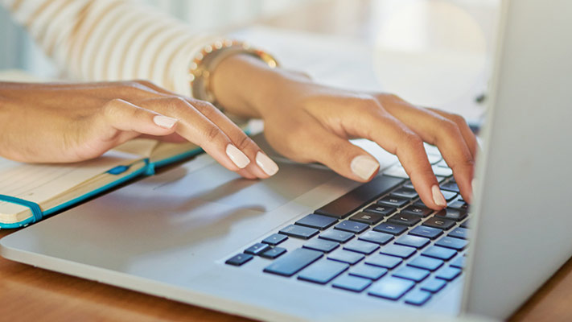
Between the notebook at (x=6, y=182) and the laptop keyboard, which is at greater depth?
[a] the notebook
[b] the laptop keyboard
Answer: a
